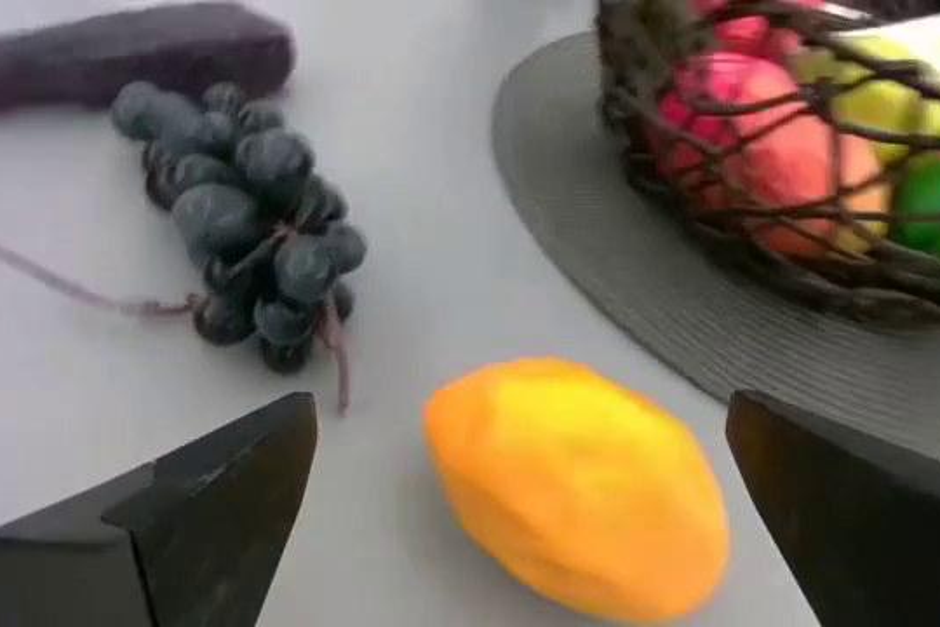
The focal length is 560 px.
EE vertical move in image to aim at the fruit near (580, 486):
down
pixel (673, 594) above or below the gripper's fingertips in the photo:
below
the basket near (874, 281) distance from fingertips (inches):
6.6
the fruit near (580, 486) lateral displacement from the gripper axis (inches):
right by 0.6
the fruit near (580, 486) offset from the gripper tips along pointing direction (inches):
0.2
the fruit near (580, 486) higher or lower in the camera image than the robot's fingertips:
lower
